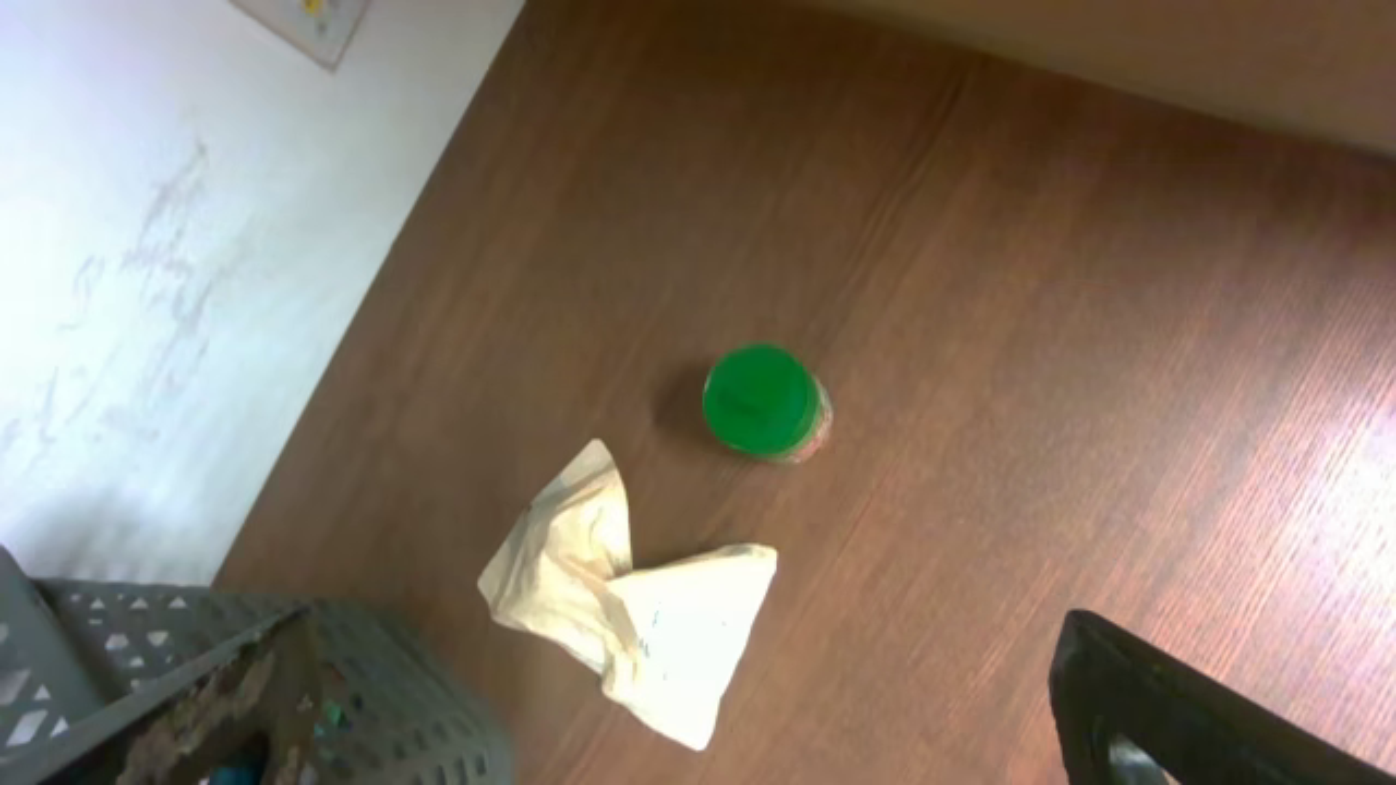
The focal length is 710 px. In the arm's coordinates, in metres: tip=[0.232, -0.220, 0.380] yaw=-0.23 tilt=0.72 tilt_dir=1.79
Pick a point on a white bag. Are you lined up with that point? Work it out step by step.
White bag: pixel (651, 624)
Going straight down, the gripper lands at: (909, 564)
Error right in the image: about -0.158 m
Error up in the image: about -0.039 m
Image right, in the arm's axes = (cos(yaw), sin(yaw)) = (cos(-0.23), sin(-0.23)) = (0.974, -0.228)
Image up, in the arm's axes = (-sin(yaw), cos(yaw)) = (0.228, 0.974)
Move = error right * image right + error up * image up = -0.158 * (0.974, -0.228) + (-0.039) * (0.228, 0.974) = (-0.163, -0.002) m
Target = tip + move = (0.232, -0.220) + (-0.163, -0.002) = (0.069, -0.222) m
Length of the move = sqrt((-0.163)^2 + (-0.002)^2) = 0.163 m
Lined up (within 0.02 m)? 0.163 >= 0.02, so no
